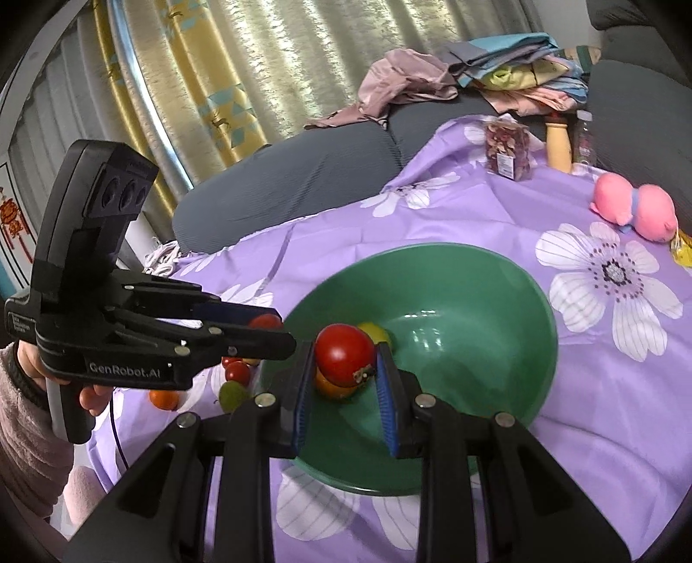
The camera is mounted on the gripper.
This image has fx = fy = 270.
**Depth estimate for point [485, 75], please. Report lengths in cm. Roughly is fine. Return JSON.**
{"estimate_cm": 38}

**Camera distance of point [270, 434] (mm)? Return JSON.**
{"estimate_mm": 67}

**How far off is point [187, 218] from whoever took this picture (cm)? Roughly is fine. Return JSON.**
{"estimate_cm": 75}

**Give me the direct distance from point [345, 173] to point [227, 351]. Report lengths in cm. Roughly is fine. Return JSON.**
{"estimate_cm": 58}

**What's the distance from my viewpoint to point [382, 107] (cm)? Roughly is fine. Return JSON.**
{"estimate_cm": 54}

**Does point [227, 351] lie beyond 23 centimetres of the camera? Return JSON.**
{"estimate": false}

